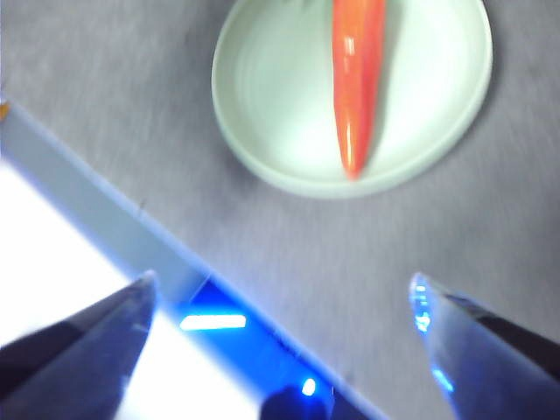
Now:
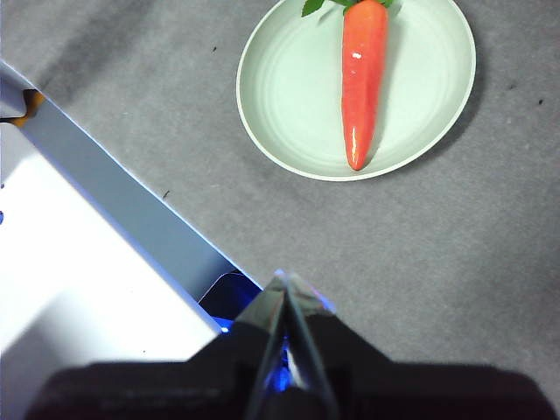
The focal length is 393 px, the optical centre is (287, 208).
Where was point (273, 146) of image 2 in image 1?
[258, 150]
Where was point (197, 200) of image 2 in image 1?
[176, 213]
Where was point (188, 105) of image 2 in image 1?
[161, 103]
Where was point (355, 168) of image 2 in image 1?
[352, 174]
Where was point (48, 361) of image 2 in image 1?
hidden
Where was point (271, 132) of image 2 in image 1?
[255, 133]
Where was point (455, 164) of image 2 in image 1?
[467, 165]
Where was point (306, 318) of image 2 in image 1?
on the gripper
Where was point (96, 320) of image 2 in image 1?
hidden
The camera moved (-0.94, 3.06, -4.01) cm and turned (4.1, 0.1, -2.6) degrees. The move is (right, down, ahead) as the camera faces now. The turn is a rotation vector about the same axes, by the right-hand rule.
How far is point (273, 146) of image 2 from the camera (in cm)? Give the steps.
Match in image 1: (258, 150)
Lens distortion: small
Corrected for the turn = (258, 150) rotated by (-4.1, -0.1, 2.6) degrees = (260, 177)
Shift in y = 177 - 146 = 31 px
Pixels from centre = 177 - 208 = -31 px
Depth = (focal length × move down - pixels from centre × move ahead) / shift = (393 × 3.06 - (-31) × (-4.01)) / 31 = (1202.58 - 124.31) / 31 = 1078.27 / 31 = 34.8 cm
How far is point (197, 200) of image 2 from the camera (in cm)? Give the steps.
Match in image 1: (176, 213)
Lens distortion: small
Corrected for the turn = (176, 213) rotated by (-4.1, -0.1, 2.6) degrees = (174, 236)
Shift in y = 236 - 200 = 36 px
Pixels from centre = 236 - 208 = 28 px
Depth = (focal length × move down - pixels from centre × move ahead) / shift = (393 × 3.06 - 28 × (-4.01)) / 36 = (1202.58 - (-112.28)) / 36 = 1314.86 / 36 = 36.5 cm
